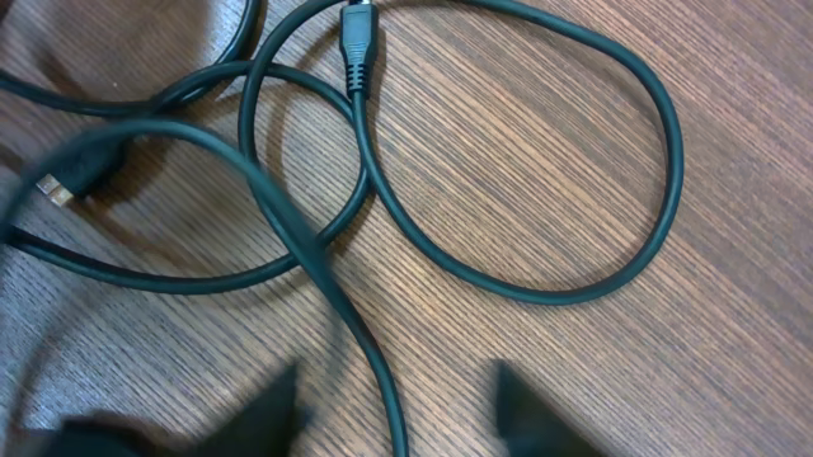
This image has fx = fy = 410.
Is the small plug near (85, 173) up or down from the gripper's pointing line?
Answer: up
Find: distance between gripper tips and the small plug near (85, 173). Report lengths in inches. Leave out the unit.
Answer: 5.1
